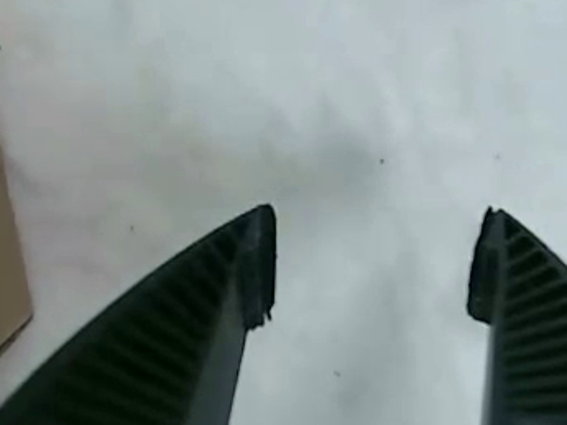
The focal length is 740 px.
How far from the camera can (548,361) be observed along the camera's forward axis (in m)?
0.095

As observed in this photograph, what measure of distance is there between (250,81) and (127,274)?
4.8 cm

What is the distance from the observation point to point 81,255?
0.513 ft

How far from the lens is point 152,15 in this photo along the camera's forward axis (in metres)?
0.145

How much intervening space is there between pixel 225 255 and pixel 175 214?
0.114 ft

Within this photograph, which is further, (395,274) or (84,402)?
(395,274)

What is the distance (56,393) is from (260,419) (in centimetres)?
7.6

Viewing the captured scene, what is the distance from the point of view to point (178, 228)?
0.506 feet

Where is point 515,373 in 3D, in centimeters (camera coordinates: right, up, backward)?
(2.9, -2.0, -9.3)

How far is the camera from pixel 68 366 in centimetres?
9.8

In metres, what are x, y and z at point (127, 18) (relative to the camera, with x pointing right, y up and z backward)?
(-0.030, 0.038, -0.145)

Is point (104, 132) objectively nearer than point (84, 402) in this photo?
No

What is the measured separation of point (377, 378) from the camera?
0.159 metres

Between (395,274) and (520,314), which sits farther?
(395,274)

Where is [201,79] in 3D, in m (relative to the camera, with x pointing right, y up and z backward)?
(-0.016, 0.026, -0.147)

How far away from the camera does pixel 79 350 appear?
100mm

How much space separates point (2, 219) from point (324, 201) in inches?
2.47

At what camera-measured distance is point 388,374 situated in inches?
6.23

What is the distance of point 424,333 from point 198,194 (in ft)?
0.182

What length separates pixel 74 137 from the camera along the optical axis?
151 millimetres
